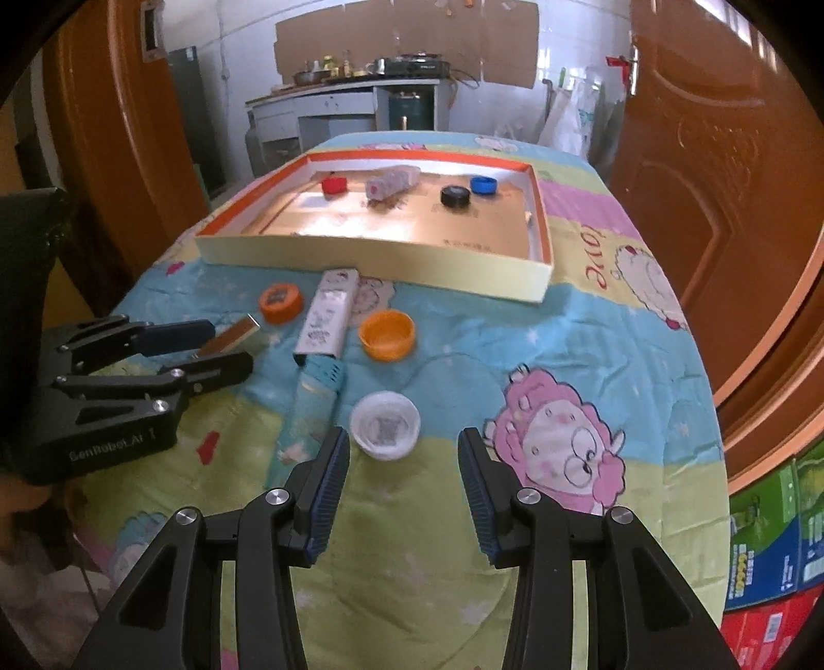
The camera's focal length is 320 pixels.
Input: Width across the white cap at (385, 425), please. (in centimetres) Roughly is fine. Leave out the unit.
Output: 3
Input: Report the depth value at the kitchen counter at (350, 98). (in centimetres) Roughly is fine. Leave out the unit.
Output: 127
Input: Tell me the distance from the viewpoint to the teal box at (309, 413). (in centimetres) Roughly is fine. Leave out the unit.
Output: 14
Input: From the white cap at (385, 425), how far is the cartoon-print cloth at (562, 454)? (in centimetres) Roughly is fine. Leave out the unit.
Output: 9
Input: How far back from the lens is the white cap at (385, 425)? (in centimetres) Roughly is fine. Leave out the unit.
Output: 14
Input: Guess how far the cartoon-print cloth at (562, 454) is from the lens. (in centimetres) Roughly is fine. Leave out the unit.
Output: 14
